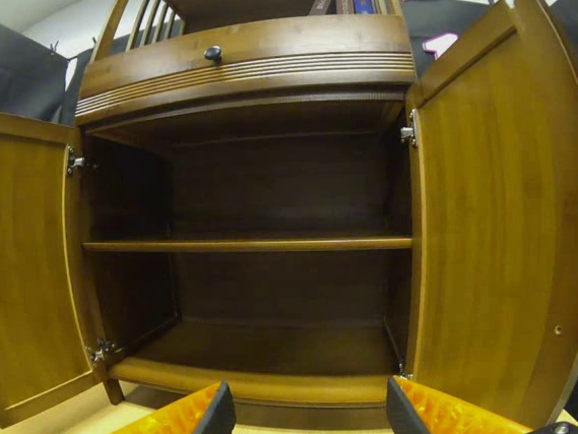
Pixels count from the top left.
From where the picture was taken, the spot at pixel x=331, y=248 is about 405mm away.
Measured from the camera, the farther of the spot at pixel x=502, y=95 and the spot at pixel x=468, y=48 is the spot at pixel x=468, y=48.
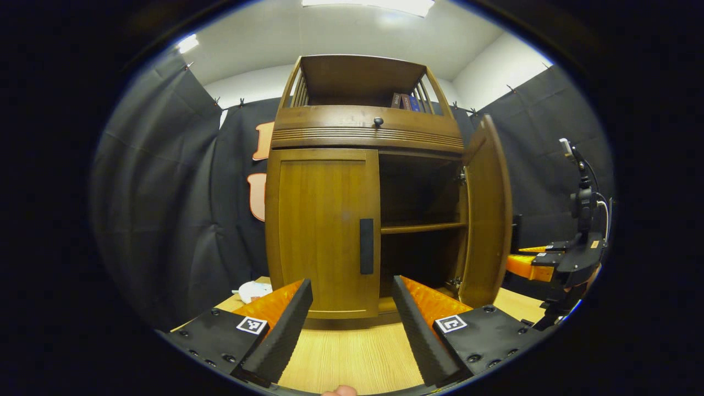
From where the picture was taken, the spot at pixel x=291, y=223 is about 405mm away.
Measured from the camera, the farther of the spot at pixel x=280, y=92 and the spot at pixel x=460, y=188 is the spot at pixel x=280, y=92.
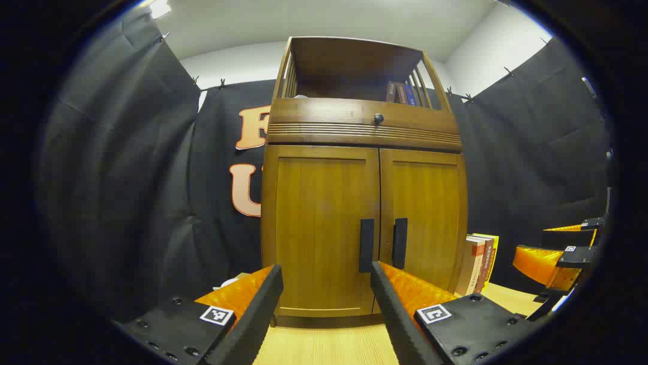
From where the picture was taken, the spot at pixel x=246, y=100 is about 1095mm away.
Measured from the camera, the farther of the spot at pixel x=230, y=164 and the spot at pixel x=393, y=120 is the spot at pixel x=230, y=164.
